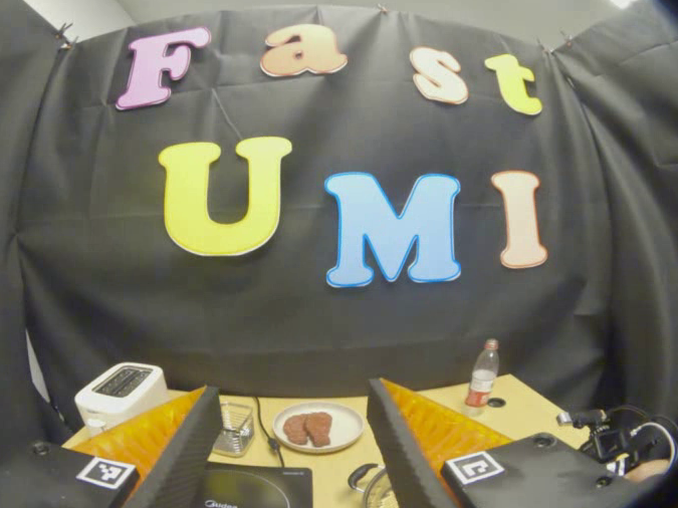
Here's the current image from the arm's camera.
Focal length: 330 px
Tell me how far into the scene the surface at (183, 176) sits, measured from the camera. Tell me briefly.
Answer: The camera is separated from the surface at (183, 176) by 732 millimetres.
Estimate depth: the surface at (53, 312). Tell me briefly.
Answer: The surface at (53, 312) has a depth from the camera of 691 millimetres.
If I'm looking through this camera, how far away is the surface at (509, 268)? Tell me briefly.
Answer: The z-distance from the camera to the surface at (509, 268) is 859 millimetres.
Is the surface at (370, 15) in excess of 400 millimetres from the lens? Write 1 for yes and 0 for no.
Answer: 1
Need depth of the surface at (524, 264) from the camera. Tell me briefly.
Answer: The range from the camera to the surface at (524, 264) is 869 millimetres.
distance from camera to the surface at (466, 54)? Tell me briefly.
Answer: In camera coordinates, the surface at (466, 54) has a depth of 826 millimetres.
